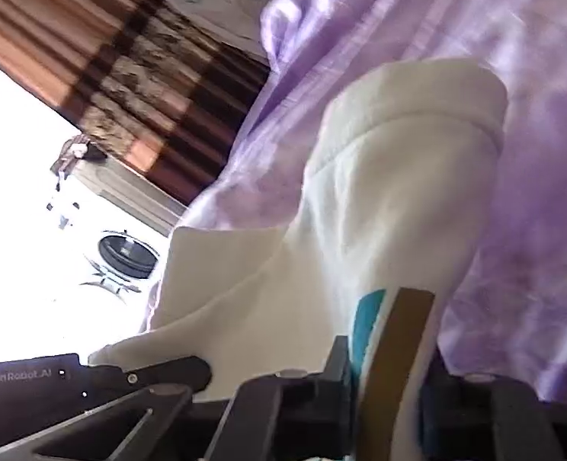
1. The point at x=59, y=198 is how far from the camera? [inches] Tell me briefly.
The distance between the lens and the point at x=59, y=198 is 83.4 in.
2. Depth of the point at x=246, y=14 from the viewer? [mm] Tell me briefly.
In this image, the depth of the point at x=246, y=14 is roughly 1820 mm.
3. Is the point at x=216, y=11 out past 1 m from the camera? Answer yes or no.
Yes
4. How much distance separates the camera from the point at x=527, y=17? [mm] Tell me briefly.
The point at x=527, y=17 is at a depth of 309 mm.
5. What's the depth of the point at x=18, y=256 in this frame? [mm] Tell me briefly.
Looking through the camera, the point at x=18, y=256 is about 2388 mm away.
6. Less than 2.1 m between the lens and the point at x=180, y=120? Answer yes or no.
Yes
